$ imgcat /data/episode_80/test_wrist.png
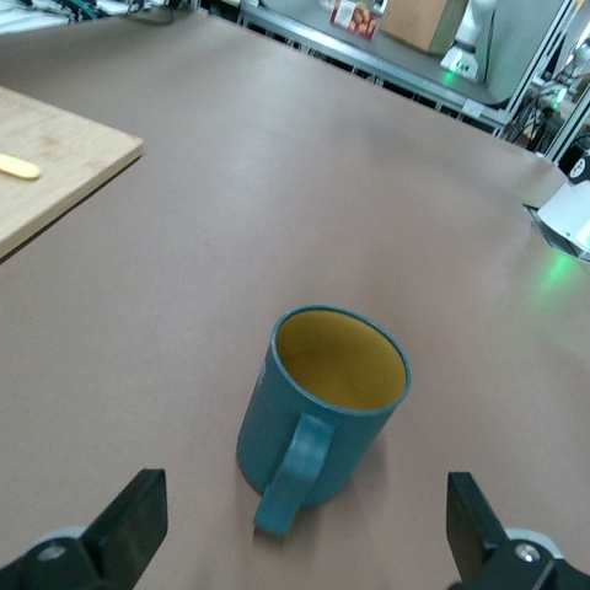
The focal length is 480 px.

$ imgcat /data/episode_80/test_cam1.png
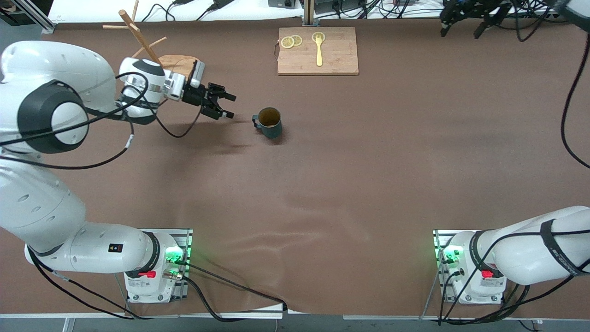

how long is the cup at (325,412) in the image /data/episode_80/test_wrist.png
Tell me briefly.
Best guess, 0.117 metres.
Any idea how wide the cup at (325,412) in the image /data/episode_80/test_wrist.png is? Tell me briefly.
Approximately 0.070 metres.
